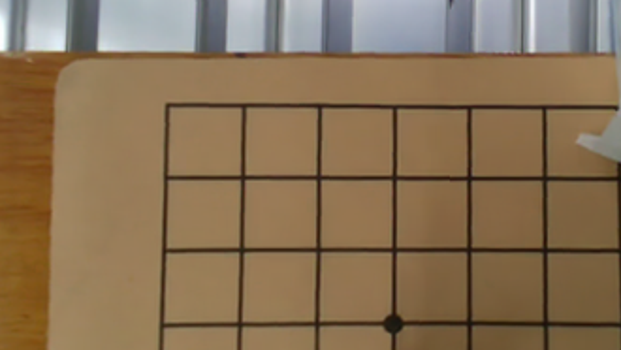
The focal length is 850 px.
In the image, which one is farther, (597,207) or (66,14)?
(66,14)

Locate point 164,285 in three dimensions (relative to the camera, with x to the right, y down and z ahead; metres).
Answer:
(-0.045, 0.034, 0.275)

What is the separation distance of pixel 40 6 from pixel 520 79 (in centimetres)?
15.6

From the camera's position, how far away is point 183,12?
28.2 centimetres

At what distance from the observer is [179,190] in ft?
0.905

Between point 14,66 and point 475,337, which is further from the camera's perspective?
point 14,66

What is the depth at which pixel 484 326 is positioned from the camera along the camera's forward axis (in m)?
0.264

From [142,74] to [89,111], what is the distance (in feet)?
0.066

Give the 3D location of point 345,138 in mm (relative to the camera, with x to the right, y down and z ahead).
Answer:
(11, -12, 271)

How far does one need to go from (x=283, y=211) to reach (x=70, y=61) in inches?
3.26

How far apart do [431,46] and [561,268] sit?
8.3cm

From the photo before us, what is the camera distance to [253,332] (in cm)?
27.2

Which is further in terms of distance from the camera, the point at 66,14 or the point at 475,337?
the point at 66,14

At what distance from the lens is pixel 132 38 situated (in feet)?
0.928

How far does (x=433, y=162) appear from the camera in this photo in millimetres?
267

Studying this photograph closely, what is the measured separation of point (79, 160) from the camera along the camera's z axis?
0.280m

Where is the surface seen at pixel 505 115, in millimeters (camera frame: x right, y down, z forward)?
(62, -19, 265)

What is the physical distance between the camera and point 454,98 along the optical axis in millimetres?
267

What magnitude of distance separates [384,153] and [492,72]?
0.043m

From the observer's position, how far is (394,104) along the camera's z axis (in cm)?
26.9

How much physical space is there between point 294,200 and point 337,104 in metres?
0.033
